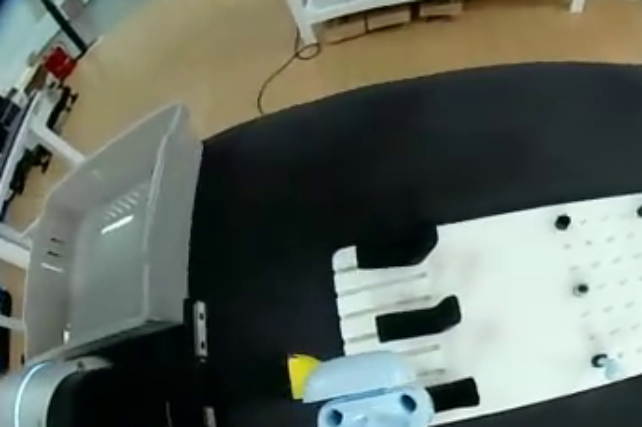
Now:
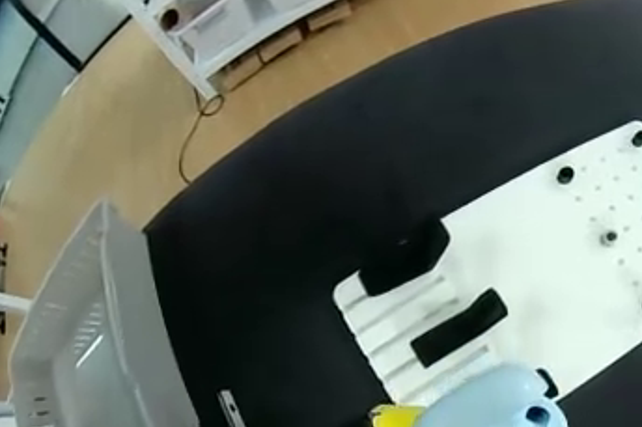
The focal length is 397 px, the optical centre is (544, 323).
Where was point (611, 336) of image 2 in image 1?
[550, 376]
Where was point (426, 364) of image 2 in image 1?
[381, 340]
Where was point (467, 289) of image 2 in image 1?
[439, 291]
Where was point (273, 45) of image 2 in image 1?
[381, 17]
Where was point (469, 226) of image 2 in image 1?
[463, 239]
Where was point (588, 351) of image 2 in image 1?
[524, 382]
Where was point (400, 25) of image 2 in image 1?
[501, 40]
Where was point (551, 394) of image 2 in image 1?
[471, 402]
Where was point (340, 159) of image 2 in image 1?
[382, 145]
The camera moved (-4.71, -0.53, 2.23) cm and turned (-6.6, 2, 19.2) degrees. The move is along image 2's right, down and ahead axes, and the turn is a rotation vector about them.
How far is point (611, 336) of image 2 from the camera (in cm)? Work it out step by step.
Match in image 1: (550, 376)
Lens distortion: small
Corrected for the turn = (550, 376) rotated by (6.6, -2, -19.2) degrees = (546, 328)
Disparity in x = 546 - 611 = -65 px
Pixels from centre = 546 - 544 = 2 px
Depth = (focal length · move right - pixels from centre · move ahead) / disparity = (397 · (-4.71) - 2 · 2.23) / (-65) = (-1869.87 - 4.46) / (-65) = -1874.33 / (-65) = 28.8 cm
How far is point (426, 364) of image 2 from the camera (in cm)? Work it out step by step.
Match in image 1: (381, 340)
Lens distortion: too large to triangulate
Depth ≈ 24.8 cm
